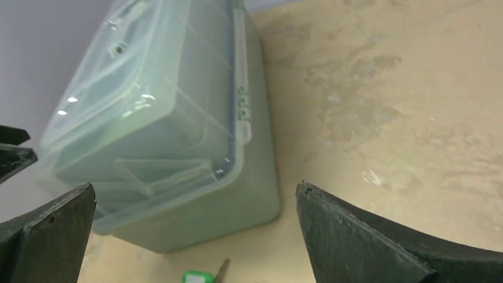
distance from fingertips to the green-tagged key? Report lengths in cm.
29.3 centimetres

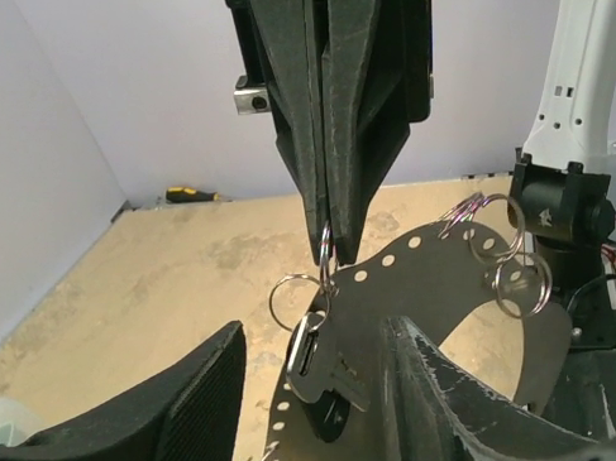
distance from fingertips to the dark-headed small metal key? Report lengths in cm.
1.8 centimetres

